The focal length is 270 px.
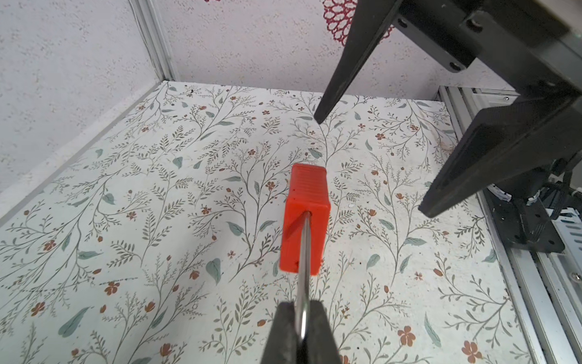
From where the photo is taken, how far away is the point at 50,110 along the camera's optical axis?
0.526 metres

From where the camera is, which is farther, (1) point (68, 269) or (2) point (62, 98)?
(2) point (62, 98)

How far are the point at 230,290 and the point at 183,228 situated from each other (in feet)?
0.397

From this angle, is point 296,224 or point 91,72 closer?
point 296,224

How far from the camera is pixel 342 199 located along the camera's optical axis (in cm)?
43.0

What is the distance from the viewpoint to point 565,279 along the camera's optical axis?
32.7 cm

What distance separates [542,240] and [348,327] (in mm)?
277

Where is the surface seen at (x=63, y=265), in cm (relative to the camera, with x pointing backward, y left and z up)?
(-38.4, 30.1, -10.2)

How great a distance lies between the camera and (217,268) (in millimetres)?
368

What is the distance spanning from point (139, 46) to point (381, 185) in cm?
68.0

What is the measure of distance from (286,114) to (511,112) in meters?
0.486

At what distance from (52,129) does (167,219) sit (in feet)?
1.072

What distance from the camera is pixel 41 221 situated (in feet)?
1.430

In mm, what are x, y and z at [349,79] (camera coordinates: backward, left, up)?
(-134, -29, 49)

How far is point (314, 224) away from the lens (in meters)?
0.128

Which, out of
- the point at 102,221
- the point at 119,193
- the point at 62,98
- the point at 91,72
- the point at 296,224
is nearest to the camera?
the point at 296,224

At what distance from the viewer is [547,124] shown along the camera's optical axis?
0.360 feet

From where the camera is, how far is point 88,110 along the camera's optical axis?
1.967 feet

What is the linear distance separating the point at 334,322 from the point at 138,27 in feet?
2.510

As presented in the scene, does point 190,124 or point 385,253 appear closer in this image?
point 385,253

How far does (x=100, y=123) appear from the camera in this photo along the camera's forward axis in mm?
606

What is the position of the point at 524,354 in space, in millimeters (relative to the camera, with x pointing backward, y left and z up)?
(-286, -237, -162)

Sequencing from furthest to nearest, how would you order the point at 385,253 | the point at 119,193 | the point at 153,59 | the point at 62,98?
1. the point at 153,59
2. the point at 62,98
3. the point at 119,193
4. the point at 385,253
